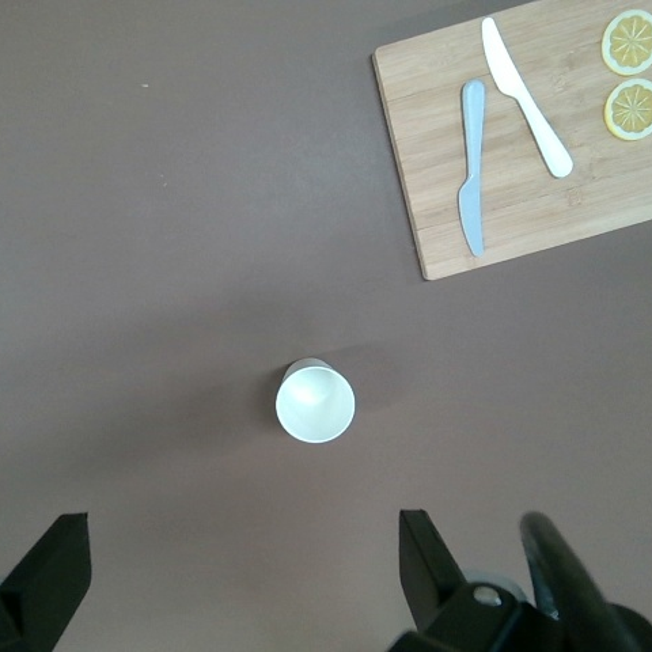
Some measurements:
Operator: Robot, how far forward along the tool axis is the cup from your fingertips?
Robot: approximately 40.9 cm
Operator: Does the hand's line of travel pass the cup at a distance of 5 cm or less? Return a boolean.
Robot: false
